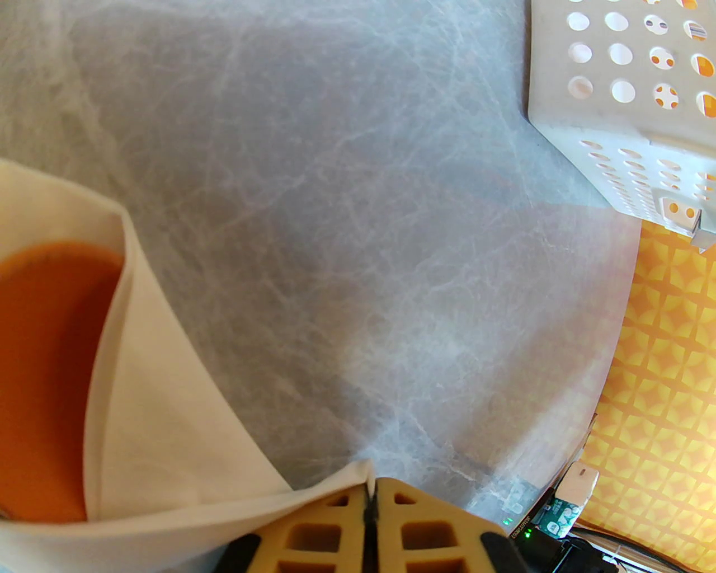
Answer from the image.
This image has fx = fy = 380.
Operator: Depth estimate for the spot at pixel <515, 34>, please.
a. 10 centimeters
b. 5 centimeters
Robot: a
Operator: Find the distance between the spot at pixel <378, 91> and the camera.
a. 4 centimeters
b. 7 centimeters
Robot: b
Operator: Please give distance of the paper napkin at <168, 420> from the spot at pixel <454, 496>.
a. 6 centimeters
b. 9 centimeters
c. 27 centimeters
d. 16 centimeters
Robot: d
